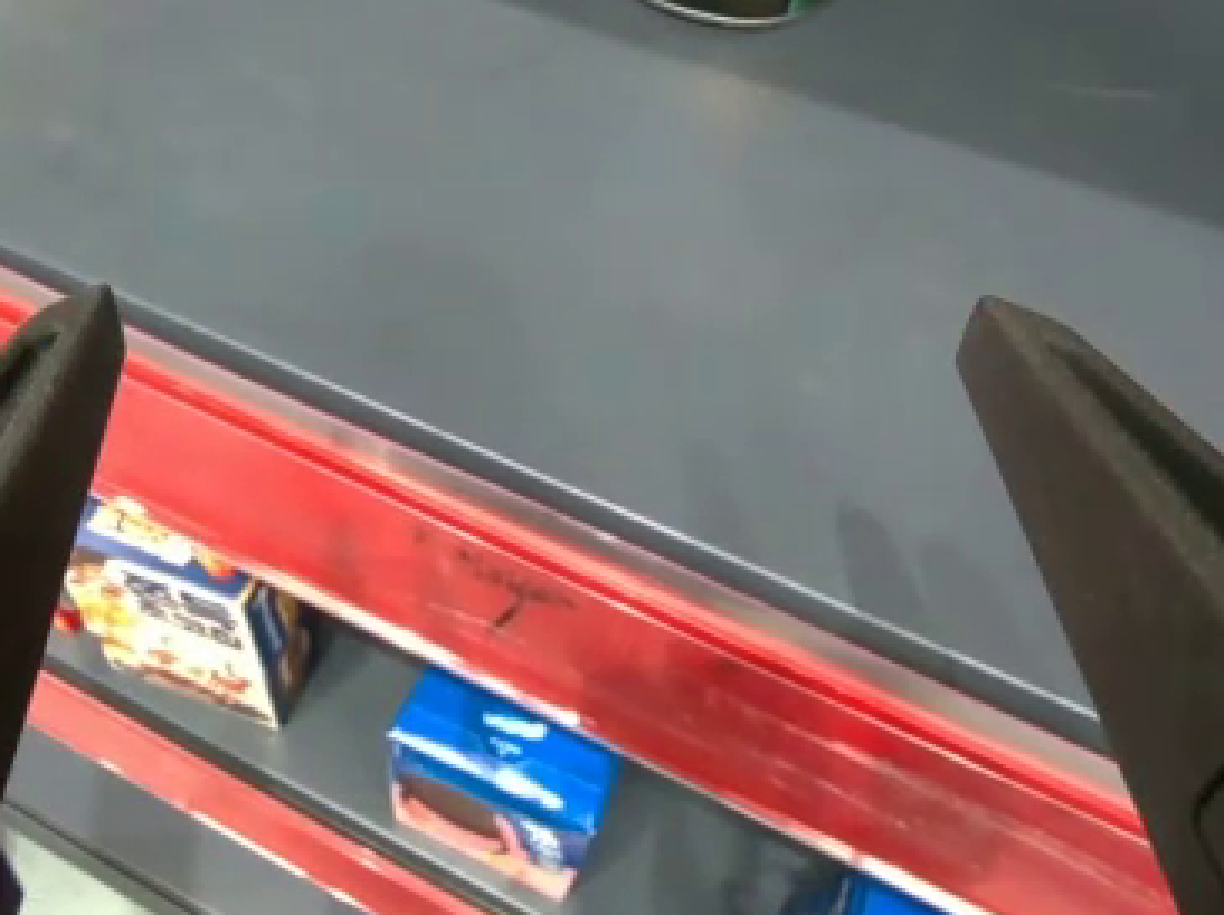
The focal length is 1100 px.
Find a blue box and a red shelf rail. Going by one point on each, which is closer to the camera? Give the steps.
Blue box: at (501, 782), depth ≈ 43.0 cm
Red shelf rail: at (836, 745), depth ≈ 23.2 cm
Depths: 23.2 < 43.0
Closer to the camera: red shelf rail
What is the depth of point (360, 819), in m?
0.528
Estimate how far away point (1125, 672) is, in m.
0.095
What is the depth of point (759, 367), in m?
0.259
